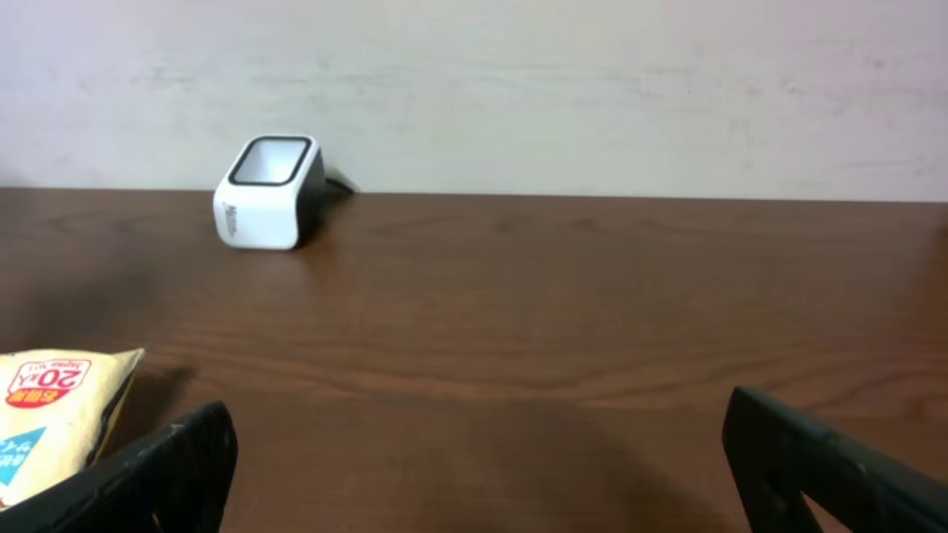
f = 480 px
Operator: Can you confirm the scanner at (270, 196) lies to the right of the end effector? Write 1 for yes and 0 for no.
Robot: 0
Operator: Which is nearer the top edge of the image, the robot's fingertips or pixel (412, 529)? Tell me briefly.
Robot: The robot's fingertips are nearer the top of the image than pixel (412, 529).
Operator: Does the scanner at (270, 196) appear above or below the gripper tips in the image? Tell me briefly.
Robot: In the image, the scanner at (270, 196) is above the gripper tips.
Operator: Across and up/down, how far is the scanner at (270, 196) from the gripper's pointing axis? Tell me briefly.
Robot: Shift 197 mm to the left and 62 mm down.
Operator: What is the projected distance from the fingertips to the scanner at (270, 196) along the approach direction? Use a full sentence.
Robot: Moving straight along its axis, the tool tip reaches the level of the scanner at (270, 196) after 379 mm.
